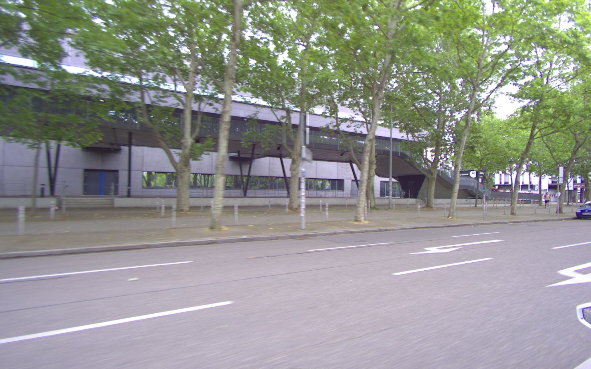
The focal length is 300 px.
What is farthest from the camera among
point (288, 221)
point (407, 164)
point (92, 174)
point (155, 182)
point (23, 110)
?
point (407, 164)

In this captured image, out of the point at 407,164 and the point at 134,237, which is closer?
the point at 134,237

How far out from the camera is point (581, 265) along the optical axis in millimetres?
6061

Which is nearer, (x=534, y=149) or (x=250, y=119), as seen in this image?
(x=250, y=119)

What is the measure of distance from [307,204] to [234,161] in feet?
50.2

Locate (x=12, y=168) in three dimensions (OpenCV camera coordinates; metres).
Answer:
(-26.25, -1.59, 27.85)

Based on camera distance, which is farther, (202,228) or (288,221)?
(288,221)

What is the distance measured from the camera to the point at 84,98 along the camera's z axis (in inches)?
598

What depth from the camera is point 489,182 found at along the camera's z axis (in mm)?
73848

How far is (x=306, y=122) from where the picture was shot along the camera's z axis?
1214 cm

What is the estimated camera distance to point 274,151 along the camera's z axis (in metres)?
34.4

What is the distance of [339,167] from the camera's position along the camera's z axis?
46.2m

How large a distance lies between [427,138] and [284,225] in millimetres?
20949

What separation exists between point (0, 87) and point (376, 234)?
20882 mm

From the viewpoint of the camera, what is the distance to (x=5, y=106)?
1501 cm

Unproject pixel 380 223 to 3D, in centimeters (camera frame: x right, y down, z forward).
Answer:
(392, 168, 1443)

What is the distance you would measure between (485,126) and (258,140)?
25297mm

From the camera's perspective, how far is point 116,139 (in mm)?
26883

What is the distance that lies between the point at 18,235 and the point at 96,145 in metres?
25.4

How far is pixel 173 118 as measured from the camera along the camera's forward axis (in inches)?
777

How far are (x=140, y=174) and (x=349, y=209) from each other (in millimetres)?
23799

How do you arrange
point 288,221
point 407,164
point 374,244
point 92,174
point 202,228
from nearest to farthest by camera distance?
point 374,244
point 202,228
point 288,221
point 92,174
point 407,164

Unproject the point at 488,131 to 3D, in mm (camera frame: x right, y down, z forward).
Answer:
(21570, -6041, 34294)
